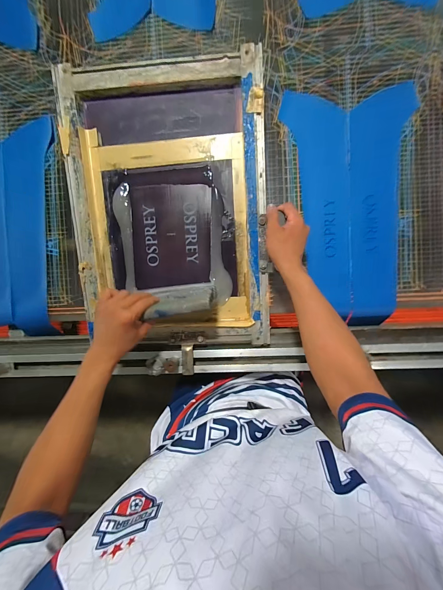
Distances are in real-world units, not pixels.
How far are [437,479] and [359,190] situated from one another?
50.1cm

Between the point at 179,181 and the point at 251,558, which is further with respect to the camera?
the point at 179,181

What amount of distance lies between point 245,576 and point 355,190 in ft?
1.966

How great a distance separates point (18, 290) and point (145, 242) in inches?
12.63

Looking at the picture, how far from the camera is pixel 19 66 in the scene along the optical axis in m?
0.534

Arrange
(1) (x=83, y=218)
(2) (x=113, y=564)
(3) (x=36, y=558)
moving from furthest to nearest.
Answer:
(1) (x=83, y=218)
(3) (x=36, y=558)
(2) (x=113, y=564)

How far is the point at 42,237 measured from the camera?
55.3cm

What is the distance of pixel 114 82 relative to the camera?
1.513 feet

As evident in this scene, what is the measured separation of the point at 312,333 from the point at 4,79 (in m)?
0.805

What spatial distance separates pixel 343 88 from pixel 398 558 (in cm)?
70.0

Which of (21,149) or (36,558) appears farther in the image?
(21,149)

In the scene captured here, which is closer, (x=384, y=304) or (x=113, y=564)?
(x=113, y=564)

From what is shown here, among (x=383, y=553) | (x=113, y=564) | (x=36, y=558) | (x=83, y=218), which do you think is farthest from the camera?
(x=83, y=218)

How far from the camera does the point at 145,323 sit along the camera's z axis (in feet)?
1.392

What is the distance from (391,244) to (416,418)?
1.069 m

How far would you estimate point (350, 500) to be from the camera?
0.197 meters

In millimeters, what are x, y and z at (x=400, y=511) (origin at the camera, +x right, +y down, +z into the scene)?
(131, 159, 184)

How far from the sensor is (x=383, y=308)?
0.520 metres

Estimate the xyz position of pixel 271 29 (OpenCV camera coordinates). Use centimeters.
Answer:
(10.2, -54.3, 51.4)

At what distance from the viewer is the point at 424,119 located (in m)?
0.505

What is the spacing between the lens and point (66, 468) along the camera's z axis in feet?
1.104

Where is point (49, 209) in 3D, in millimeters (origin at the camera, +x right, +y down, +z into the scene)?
(-378, -188, 552)

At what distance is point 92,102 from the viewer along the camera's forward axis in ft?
1.567
